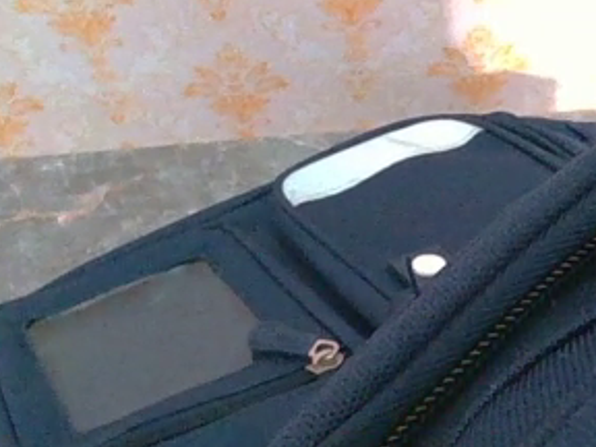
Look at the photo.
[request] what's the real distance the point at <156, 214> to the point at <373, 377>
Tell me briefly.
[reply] It's about 41.1 cm.
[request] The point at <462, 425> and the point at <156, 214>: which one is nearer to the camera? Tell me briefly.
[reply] the point at <462, 425>
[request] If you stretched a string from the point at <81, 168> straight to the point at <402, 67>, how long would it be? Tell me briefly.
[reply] ~20.1 cm
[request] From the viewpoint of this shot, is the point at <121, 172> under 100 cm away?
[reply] yes
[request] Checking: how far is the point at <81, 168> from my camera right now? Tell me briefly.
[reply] 51.7 cm.
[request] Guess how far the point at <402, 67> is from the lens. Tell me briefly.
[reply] I'd estimate 48.7 cm.
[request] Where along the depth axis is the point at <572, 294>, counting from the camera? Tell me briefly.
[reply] That's 7.8 cm.
